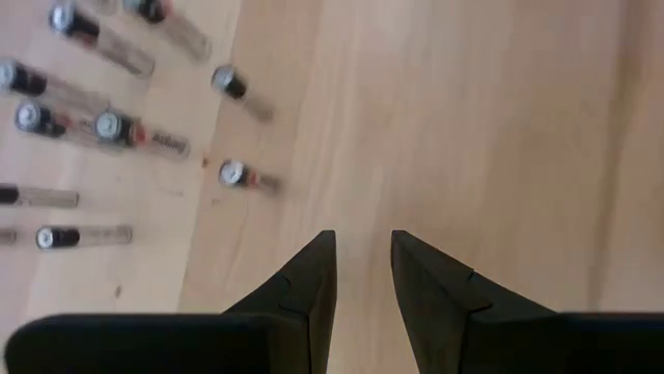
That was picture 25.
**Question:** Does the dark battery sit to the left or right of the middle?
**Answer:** left

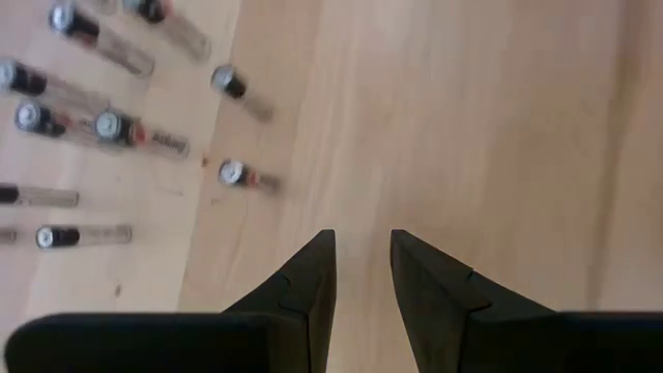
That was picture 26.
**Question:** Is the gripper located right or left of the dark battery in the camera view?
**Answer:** right

